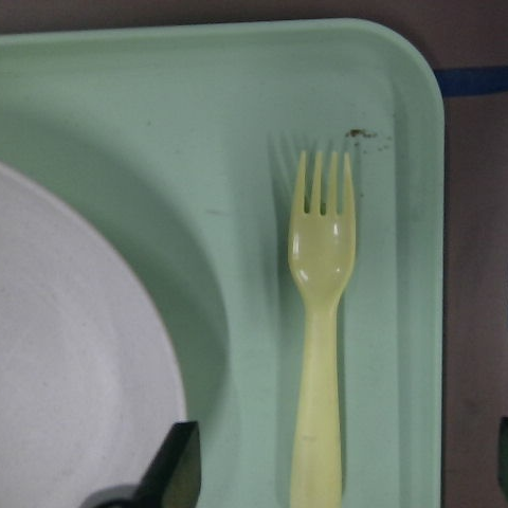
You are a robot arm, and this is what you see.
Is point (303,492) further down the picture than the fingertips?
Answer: Yes
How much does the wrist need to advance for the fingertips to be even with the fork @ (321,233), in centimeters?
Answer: 4.6 cm
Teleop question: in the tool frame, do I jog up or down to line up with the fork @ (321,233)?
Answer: Up
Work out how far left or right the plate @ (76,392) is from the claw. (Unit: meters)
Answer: Left: 0.116 m
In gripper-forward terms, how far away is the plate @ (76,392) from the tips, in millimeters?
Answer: 55 mm
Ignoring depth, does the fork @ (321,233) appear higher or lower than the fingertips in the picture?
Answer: Higher
